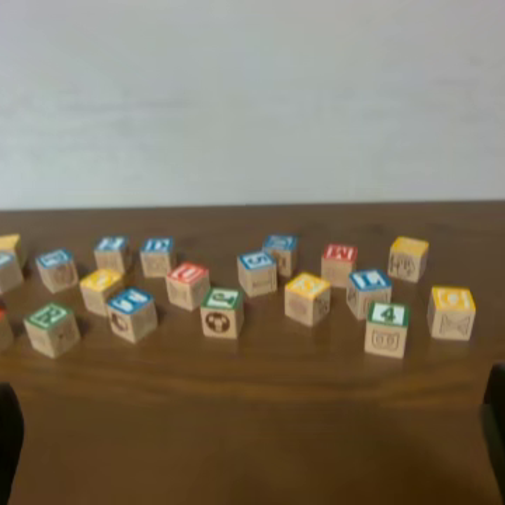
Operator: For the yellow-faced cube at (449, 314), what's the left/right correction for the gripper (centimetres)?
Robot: 16.3cm right.
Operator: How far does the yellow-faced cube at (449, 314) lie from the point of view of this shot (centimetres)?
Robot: The camera is 35.8cm from the yellow-faced cube at (449, 314).
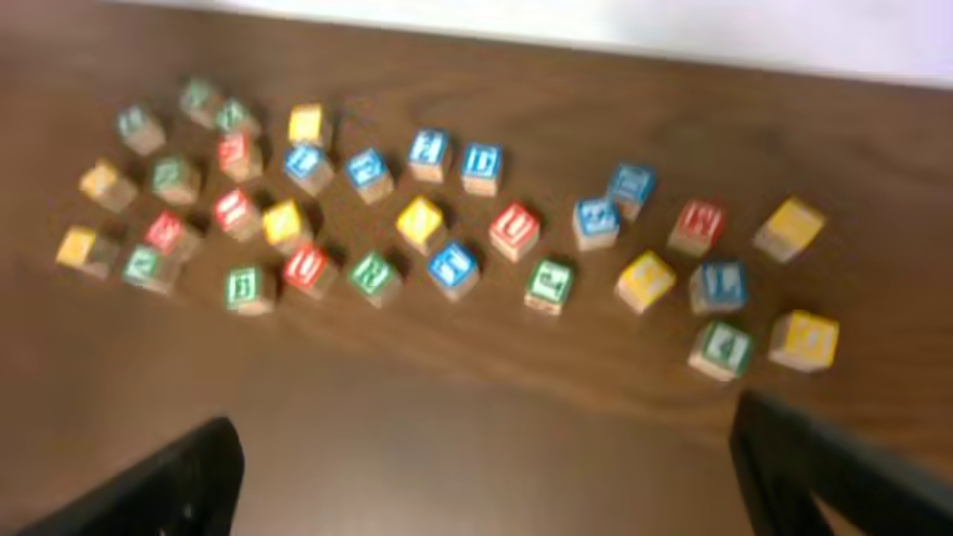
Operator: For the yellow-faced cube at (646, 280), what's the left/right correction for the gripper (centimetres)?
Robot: 13.3cm right.
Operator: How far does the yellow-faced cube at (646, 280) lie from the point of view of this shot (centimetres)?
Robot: The camera is 36.9cm from the yellow-faced cube at (646, 280).
